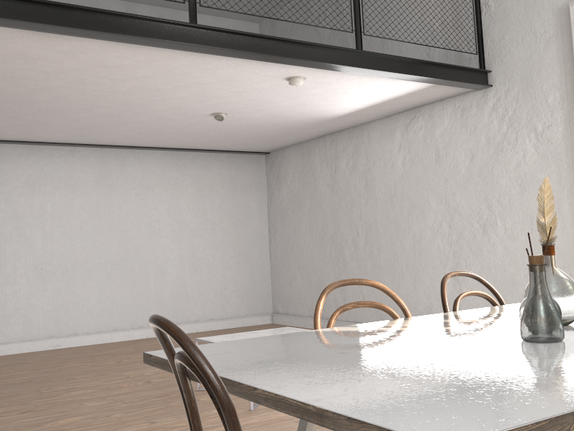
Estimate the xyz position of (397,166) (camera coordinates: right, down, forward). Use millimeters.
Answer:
(1215, -541, 7000)

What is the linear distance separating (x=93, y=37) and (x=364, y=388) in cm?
348

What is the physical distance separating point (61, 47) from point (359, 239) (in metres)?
4.33

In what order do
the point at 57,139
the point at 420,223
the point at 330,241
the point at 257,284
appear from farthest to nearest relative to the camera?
1. the point at 257,284
2. the point at 330,241
3. the point at 57,139
4. the point at 420,223

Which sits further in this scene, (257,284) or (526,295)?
(257,284)

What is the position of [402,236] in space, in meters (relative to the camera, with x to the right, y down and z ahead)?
(1.26, 0.22, 6.95)

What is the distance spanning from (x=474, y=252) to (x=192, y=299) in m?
4.03

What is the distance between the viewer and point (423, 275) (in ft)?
22.0

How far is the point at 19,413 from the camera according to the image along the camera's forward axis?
4.45 metres

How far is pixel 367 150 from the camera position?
24.4 ft

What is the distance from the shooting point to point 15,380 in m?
5.67

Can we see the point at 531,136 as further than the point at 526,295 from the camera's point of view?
Yes

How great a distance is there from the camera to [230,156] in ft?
29.8

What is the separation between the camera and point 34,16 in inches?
149

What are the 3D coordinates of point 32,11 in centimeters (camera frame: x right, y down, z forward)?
(-152, -122, 377)

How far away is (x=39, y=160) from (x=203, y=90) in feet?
10.3

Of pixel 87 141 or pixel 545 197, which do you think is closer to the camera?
pixel 545 197

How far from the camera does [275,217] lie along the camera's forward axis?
9170 millimetres

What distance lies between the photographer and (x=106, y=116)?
6.37 m

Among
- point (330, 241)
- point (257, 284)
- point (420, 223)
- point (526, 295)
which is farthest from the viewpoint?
point (257, 284)

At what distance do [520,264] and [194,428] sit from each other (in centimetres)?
482

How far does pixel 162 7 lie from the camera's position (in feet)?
28.5

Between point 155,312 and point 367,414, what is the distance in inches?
300
